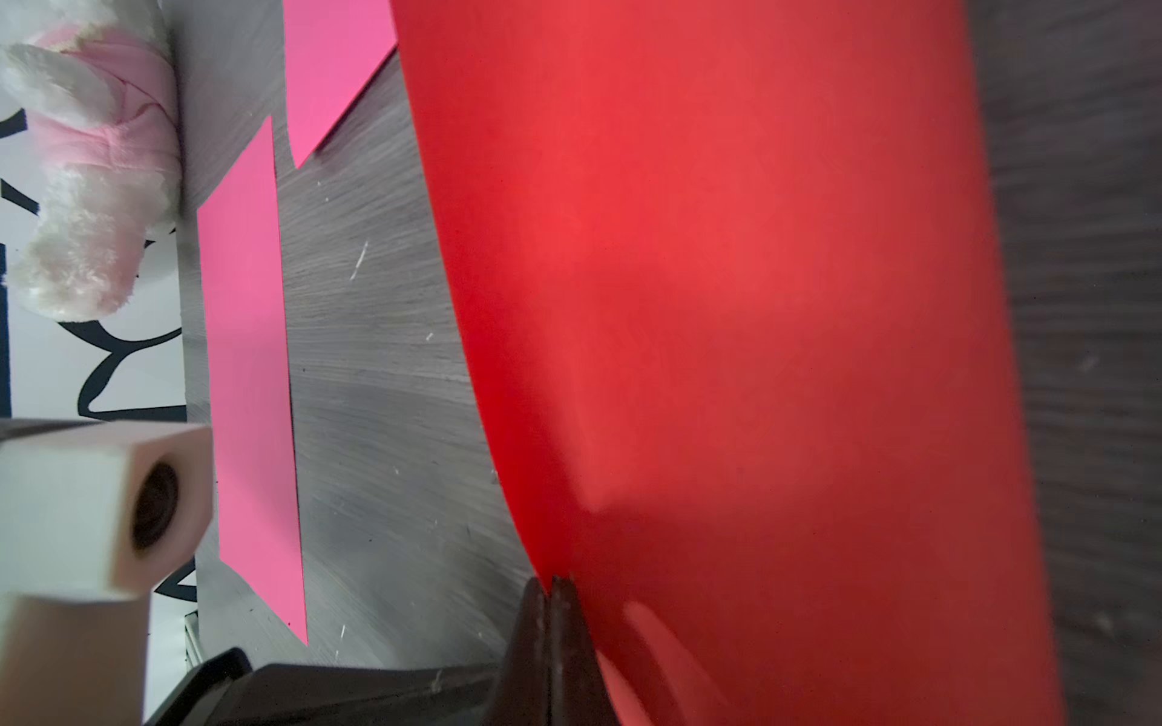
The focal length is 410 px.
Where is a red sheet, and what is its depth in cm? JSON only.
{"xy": [708, 183], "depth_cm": 7.3}
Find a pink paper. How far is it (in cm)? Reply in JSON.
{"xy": [239, 243], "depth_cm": 28.4}
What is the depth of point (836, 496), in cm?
6.6
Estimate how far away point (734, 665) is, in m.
0.08
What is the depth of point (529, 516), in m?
0.11
